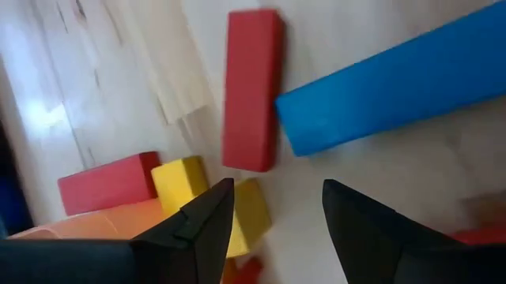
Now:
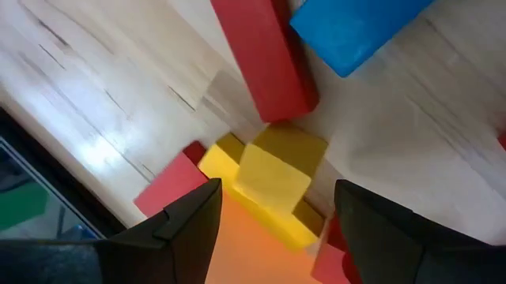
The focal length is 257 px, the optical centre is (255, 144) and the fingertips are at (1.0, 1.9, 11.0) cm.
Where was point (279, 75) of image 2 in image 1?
[251, 133]
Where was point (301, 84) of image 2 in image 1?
[265, 147]
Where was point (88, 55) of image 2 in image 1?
[97, 32]
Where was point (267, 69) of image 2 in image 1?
[244, 124]
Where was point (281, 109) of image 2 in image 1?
[241, 160]
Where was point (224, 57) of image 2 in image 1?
[214, 97]
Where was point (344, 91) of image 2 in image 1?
[293, 168]
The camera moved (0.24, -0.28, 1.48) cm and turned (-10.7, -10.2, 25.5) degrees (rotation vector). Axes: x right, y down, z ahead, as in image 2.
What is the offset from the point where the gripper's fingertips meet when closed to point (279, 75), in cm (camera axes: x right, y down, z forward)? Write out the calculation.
Match in image 1: (251, 133)
Lens distortion: small
Corrected for the turn = (251, 133) rotated by (10.7, 10.2, -25.5) degrees = (281, 78)
Disparity in y = 78 - 75 = 3 px, too small to triangulate
Depth ≈ 10.2 cm
Right of the camera = (x - centre x) × depth / focal length = (279 - 255) × 10.2 / 257 = 1.0 cm
Down from the camera = (y - centre y) × depth / focal length = (75 - 144) × 10.2 / 257 = -2.7 cm
From the fingertips = (right, down, depth) - fingertips = (1.0, -2.7, 10.2) - (1.0, 1.9, 11.0) = (0.0, -4.6, -0.8) cm
Between the fingers? no
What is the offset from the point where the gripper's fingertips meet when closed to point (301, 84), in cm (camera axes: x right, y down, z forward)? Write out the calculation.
Match in image 1: (265, 147)
Lens distortion: small
Corrected for the turn = (265, 147) rotated by (10.7, 10.2, -25.5) degrees = (300, 84)
Disparity in x = 300 - 301 = -1 px, too small to triangulate
Depth ≈ 10.2 cm
Right of the camera = (x - centre x) × depth / focal length = (301 - 255) × 10.2 / 257 = 1.8 cm
Down from the camera = (y - centre y) × depth / focal length = (84 - 144) × 10.2 / 257 = -2.4 cm
From the fingertips = (right, down, depth) - fingertips = (1.8, -2.4, 10.2) - (1.0, 1.9, 11.0) = (0.8, -4.3, -0.8) cm
Between the fingers? no
